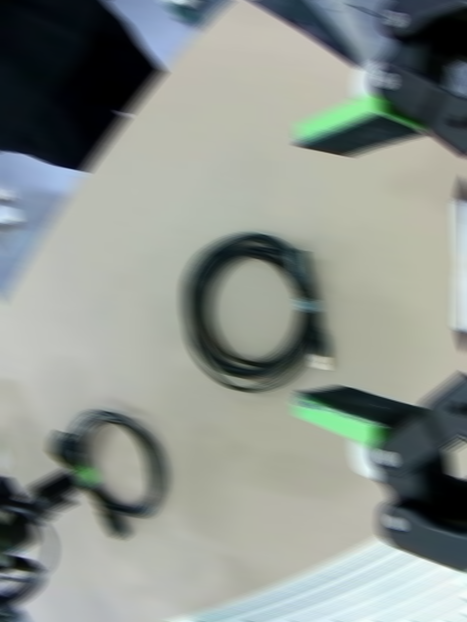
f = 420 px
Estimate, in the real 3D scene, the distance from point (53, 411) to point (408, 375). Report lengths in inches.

20 inches.

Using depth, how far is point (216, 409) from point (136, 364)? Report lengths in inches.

5 inches.

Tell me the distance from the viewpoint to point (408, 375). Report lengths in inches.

14 inches.

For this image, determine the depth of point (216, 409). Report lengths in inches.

18 inches.

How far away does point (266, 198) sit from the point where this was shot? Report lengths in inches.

17 inches.

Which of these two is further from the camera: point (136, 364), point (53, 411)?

Point (53, 411).

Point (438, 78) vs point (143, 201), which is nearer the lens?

Point (438, 78).

